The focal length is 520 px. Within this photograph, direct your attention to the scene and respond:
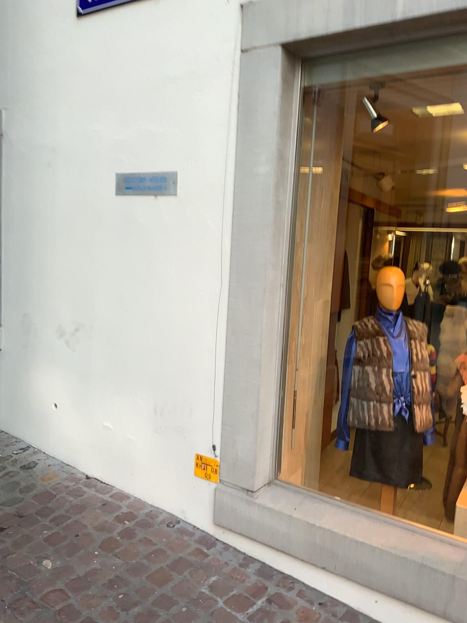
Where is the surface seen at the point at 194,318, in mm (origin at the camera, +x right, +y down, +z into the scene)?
(-188, 43, 2439)

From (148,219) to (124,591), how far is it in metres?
1.63

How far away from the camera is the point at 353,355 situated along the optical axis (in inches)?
105

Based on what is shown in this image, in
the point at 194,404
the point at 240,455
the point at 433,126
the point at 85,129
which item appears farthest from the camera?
the point at 433,126

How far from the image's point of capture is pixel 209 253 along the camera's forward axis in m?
2.36

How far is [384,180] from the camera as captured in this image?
14.0 ft

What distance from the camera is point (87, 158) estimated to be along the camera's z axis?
2.74 meters

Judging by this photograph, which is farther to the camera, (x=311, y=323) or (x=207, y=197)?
(x=311, y=323)

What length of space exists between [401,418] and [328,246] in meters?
0.97

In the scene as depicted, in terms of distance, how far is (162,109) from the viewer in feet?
8.02

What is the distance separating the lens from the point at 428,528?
2068mm

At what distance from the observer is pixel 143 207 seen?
8.38ft

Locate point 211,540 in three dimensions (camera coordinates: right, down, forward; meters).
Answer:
(-0.11, 1.06, 2.38)

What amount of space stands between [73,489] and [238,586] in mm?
1063

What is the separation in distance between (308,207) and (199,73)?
0.80 metres

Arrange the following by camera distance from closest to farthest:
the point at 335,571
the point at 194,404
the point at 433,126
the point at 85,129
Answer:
the point at 335,571
the point at 194,404
the point at 85,129
the point at 433,126

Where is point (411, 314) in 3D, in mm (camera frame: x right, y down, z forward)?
(1443, 35, 4230)

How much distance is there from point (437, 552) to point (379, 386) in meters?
0.85

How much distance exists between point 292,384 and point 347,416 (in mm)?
358

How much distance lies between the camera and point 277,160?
85.2 inches

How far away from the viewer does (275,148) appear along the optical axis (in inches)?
84.5

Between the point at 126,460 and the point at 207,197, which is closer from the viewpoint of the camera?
the point at 207,197

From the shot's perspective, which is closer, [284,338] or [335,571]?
[335,571]
